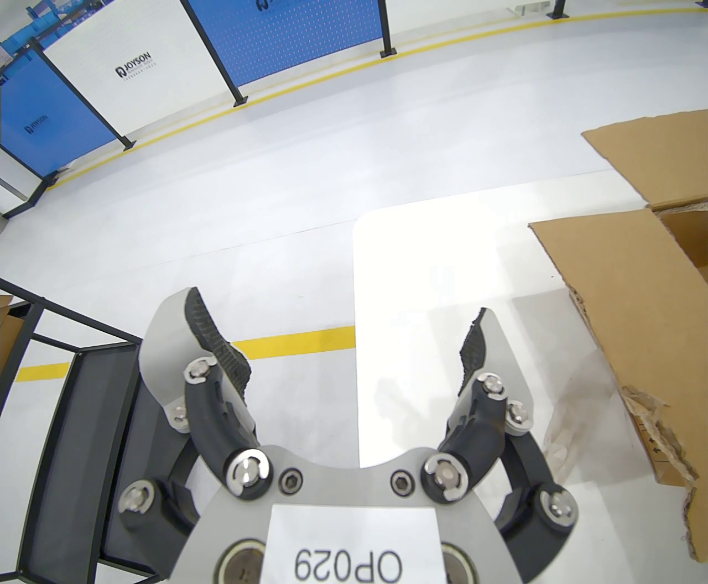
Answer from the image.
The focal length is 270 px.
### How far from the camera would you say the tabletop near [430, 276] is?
0.41 m

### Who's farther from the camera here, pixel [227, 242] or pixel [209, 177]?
pixel [209, 177]

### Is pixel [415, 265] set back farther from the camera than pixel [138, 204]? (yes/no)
no

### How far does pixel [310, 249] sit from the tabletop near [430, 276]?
1.01 m

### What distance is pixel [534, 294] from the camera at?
0.36 m

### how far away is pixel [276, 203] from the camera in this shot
1.58 m

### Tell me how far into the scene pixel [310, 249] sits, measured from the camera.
1.36 m

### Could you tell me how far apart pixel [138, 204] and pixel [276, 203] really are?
1.28 m

